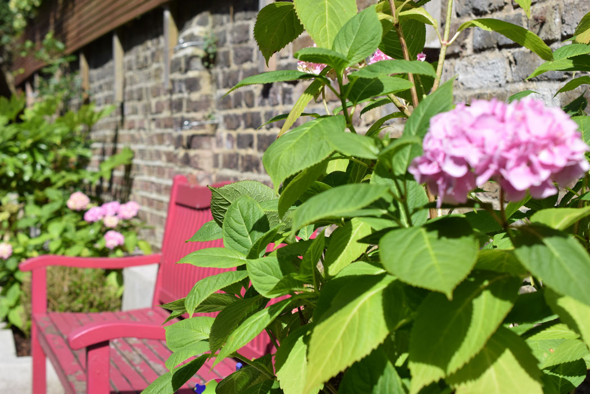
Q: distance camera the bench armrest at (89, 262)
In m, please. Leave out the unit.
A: 2.36
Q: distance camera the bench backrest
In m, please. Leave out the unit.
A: 2.37
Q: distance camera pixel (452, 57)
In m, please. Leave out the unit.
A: 1.79
